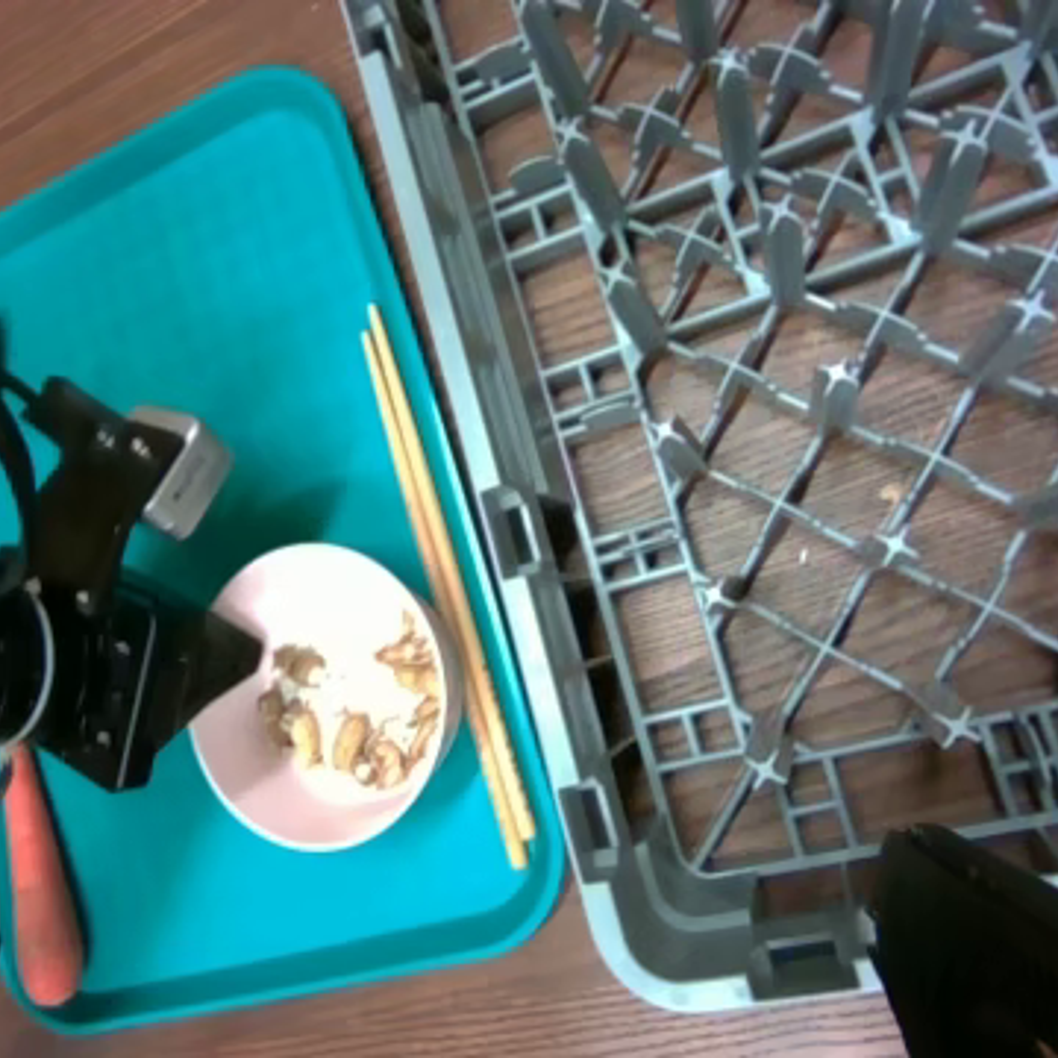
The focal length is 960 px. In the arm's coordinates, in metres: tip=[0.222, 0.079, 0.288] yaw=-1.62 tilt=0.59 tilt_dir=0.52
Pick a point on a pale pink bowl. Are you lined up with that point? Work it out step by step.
Pale pink bowl: at (312, 598)
Going straight down, the gripper lands at: (690, 656)
Offset right in the picture ≈ -0.155 m
Offset up in the picture ≈ 0.020 m
Picture right, in the arm's axes = (cos(yaw), sin(yaw)) = (cos(-1.62), sin(-1.62)) = (-0.049, -0.999)
Picture up, in the arm's axes = (-sin(yaw), cos(yaw)) = (0.999, -0.049)
Move = offset right × picture right + offset up × picture up = -0.155 × (-0.049, -0.999) + 0.020 × (0.999, -0.049) = (0.028, 0.154) m
New position = tip + move = (0.222, 0.079) + (0.028, 0.154) = (0.250, 0.233) m
Distance to move = √(0.028² + 0.154²) = 0.157 m
Lined up (within 0.02 m)? 0.157 ≥ 0.02, so no
